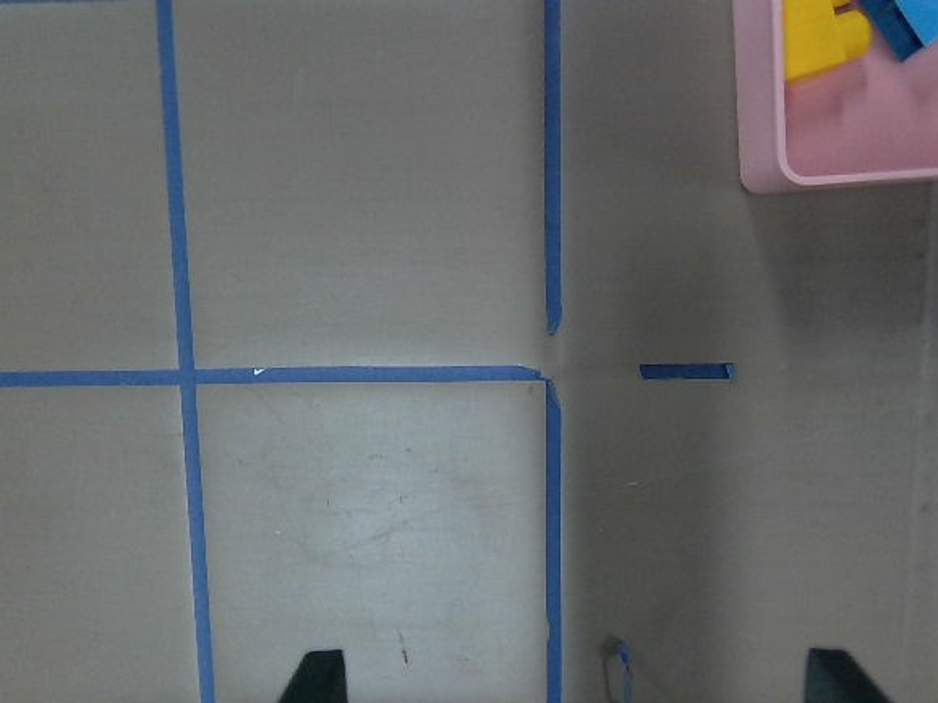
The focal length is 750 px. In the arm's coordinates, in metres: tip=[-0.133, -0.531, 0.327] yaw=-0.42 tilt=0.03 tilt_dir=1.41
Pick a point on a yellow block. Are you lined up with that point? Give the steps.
Yellow block: at (827, 39)
Where the gripper would land: (550, 437)
Offset right in the image ≈ 0.162 m
Offset up in the image ≈ 0.233 m
Image right, in the arm's axes = (cos(yaw), sin(yaw)) = (cos(-0.42), sin(-0.42)) = (0.913, -0.408)
Image up, in the arm's axes = (-sin(yaw), cos(yaw)) = (0.408, 0.913)
Move = offset right × image right + offset up × image up = 0.162 × (0.913, -0.408) + 0.233 × (0.408, 0.913) = (0.243, 0.147) m
Goal = tip + move = (-0.133, -0.531) + (0.243, 0.147) = (0.110, -0.384) m
Distance to move = √(0.243² + 0.147²) = 0.284 m
Lined up (within 0.02 m)? 0.284 ≥ 0.02, so no
